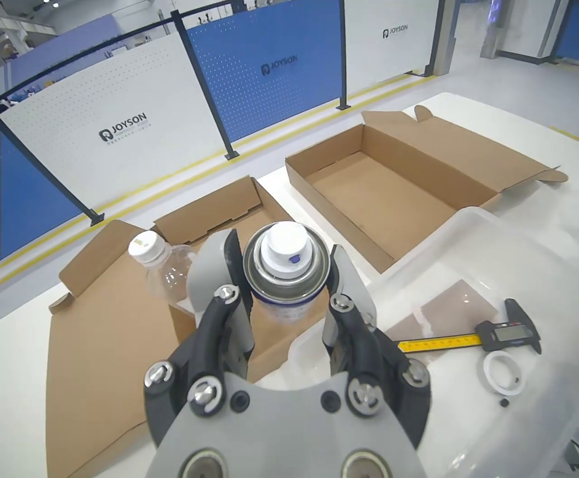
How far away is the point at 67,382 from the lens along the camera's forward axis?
0.30 metres

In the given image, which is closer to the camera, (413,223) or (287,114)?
(413,223)

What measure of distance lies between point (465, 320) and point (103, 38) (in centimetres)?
259.1

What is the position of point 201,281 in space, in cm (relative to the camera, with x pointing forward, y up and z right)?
(10.3, -1.6, -4.0)

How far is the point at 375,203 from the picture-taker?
16.75 inches

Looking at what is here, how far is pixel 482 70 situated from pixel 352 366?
420.8 centimetres

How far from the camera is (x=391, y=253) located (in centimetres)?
35.5

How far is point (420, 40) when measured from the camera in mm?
2331

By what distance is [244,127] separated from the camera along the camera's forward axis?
7.127ft

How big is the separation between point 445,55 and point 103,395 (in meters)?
3.94

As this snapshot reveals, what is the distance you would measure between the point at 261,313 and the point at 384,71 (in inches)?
128.02

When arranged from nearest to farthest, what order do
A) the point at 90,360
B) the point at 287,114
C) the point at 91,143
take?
1. the point at 90,360
2. the point at 91,143
3. the point at 287,114

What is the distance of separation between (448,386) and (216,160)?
2417 mm

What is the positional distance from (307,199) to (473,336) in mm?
346

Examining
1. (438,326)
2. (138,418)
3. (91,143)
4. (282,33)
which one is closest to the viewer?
(138,418)

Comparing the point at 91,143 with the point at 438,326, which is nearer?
the point at 438,326

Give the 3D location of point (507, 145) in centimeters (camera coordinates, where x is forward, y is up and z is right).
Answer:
(46.5, 24.2, 52.3)

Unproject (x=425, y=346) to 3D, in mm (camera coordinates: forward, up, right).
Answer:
(261, -122, 174)

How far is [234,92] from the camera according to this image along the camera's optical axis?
1.92 m

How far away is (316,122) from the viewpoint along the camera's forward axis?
7.608 feet

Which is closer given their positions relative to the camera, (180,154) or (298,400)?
(298,400)

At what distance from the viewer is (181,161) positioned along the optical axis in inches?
82.48

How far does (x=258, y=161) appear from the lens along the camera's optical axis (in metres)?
2.07
